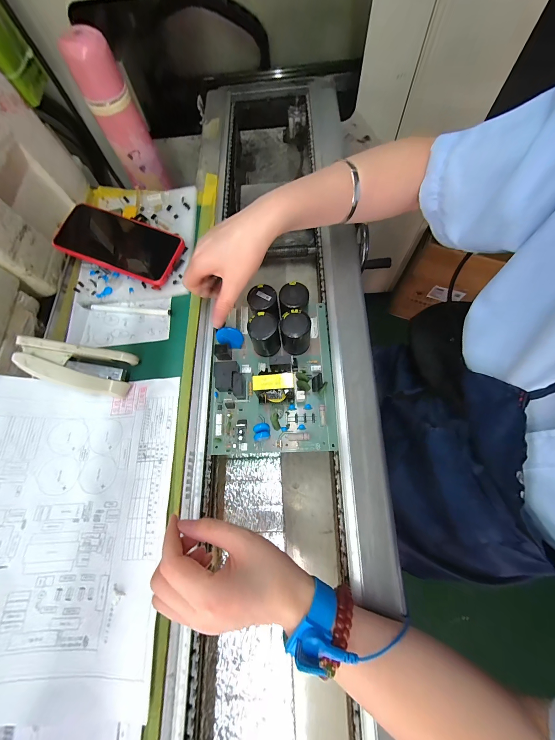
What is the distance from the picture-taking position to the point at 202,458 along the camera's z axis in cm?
31.1

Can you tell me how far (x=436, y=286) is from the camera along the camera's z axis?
0.94 metres

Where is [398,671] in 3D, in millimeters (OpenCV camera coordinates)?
(92, 229, 209)

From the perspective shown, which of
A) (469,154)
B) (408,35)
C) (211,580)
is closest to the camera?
(211,580)

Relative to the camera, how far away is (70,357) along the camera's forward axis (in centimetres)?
31.2

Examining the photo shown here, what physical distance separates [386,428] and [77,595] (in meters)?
0.40

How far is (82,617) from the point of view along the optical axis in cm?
25.1

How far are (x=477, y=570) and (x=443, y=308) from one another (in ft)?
1.22

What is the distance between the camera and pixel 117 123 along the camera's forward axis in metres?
0.42

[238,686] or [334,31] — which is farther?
[334,31]

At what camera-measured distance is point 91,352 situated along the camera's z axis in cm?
31.4

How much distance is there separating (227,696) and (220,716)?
18mm

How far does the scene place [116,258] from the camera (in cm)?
78.8

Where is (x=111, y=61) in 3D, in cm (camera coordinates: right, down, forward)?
(-22.4, -41.8, 37.2)

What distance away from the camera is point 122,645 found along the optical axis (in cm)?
23.8

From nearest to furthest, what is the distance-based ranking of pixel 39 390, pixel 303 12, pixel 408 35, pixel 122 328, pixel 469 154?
pixel 469 154, pixel 39 390, pixel 122 328, pixel 408 35, pixel 303 12

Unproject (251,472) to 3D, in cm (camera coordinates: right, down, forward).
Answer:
(-3.7, 14.7, 39.4)

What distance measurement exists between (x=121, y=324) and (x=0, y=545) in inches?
10.13

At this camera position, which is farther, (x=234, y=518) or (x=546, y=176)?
(x=234, y=518)

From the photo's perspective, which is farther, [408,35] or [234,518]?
[408,35]

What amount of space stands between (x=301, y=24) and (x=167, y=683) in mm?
1286

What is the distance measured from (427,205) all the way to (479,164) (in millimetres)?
62

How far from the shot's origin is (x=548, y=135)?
7.42 inches
